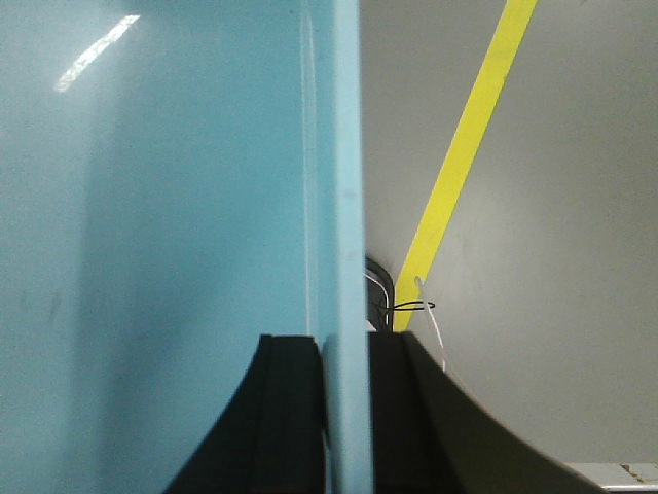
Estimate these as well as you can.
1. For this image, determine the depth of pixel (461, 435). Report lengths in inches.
3.0 inches
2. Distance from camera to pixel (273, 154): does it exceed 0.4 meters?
no
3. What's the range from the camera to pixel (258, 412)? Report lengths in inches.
3.4 inches
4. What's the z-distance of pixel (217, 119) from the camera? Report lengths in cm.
17.6 centimeters
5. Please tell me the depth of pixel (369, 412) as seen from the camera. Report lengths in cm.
8.7 centimeters
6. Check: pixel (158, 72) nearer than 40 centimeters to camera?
yes
